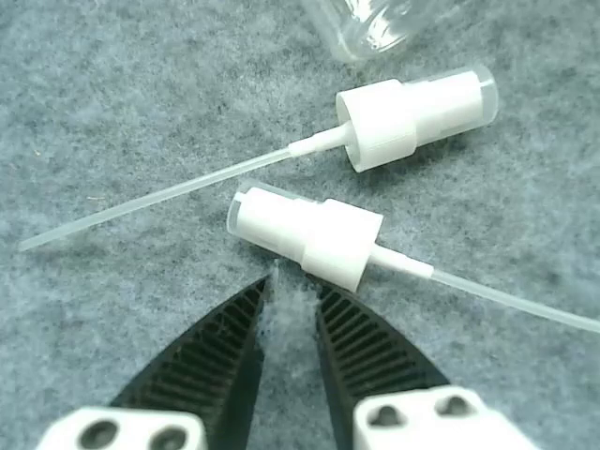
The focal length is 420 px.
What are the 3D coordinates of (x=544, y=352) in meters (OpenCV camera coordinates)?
(0.071, 0.037, 0.123)

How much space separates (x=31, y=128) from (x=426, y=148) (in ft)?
0.42

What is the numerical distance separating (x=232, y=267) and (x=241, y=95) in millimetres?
55

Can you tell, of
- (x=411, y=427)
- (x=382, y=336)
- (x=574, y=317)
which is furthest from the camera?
(x=574, y=317)

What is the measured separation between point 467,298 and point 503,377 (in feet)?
0.08

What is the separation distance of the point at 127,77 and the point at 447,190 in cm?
10.8

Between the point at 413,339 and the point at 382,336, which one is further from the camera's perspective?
the point at 413,339

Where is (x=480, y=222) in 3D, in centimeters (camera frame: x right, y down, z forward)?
(5.4, 0.0, 12.6)

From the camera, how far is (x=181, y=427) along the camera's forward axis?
0.07 meters

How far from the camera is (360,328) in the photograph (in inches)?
4.08

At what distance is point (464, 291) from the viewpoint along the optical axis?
125mm

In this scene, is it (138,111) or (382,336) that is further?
(138,111)

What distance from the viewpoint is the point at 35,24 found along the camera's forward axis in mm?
141

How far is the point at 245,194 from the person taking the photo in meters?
0.12

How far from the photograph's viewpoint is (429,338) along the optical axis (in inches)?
4.90

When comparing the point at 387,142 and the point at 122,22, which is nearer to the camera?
the point at 387,142

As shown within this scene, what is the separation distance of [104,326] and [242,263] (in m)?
0.05

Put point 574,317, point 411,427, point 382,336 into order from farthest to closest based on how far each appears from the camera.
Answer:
1. point 574,317
2. point 382,336
3. point 411,427

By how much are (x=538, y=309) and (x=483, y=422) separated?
0.216 ft

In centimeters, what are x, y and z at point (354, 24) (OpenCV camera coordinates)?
(1.7, -6.2, 13.3)

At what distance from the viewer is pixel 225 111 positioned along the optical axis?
135 millimetres

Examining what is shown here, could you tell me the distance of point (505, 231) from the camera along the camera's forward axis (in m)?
0.12

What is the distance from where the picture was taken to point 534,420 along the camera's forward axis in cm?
12.2
